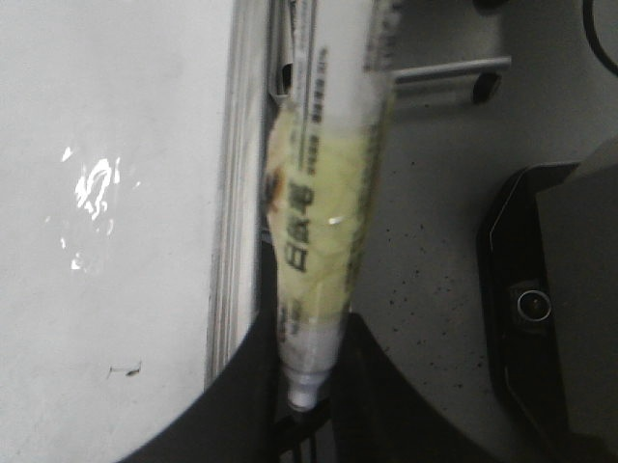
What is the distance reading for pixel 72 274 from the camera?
162 millimetres

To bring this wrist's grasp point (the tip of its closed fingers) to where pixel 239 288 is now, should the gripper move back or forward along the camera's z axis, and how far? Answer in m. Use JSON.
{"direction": "forward", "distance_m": 0.075}

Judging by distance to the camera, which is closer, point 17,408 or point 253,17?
point 17,408

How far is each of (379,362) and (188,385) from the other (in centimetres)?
10.7

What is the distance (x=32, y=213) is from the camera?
161mm

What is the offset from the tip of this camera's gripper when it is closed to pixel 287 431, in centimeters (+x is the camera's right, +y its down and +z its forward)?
(-0.8, 4.8, 6.0)

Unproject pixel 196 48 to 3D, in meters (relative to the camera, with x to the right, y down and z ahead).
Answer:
(-0.048, -0.070, 0.205)

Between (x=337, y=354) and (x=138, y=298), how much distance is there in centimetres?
9.9

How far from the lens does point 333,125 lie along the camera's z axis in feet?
0.210

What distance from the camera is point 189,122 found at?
0.195m

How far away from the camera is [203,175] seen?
193 mm

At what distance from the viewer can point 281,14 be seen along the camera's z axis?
0.719 feet

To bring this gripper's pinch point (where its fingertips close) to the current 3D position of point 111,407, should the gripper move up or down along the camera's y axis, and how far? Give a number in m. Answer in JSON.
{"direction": "down", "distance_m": 0.032}

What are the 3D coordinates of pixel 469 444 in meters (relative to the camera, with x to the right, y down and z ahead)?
(0.022, 0.032, 0.066)

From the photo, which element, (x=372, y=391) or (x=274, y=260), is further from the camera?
(x=274, y=260)

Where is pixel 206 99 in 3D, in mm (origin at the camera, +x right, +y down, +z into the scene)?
(-44, -48, 202)

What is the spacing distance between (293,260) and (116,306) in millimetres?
111

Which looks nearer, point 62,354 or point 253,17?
point 62,354

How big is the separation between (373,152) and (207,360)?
135 mm

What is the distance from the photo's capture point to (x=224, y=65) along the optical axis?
21.1 cm

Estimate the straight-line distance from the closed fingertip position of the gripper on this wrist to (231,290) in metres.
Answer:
0.078

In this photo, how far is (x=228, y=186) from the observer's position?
0.197 meters

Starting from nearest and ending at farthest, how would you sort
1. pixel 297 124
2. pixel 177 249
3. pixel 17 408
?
pixel 297 124 → pixel 17 408 → pixel 177 249

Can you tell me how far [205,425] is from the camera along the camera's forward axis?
0.068 m

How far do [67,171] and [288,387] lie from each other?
0.117 m

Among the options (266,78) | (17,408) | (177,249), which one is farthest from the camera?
(266,78)

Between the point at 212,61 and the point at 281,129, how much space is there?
0.500ft
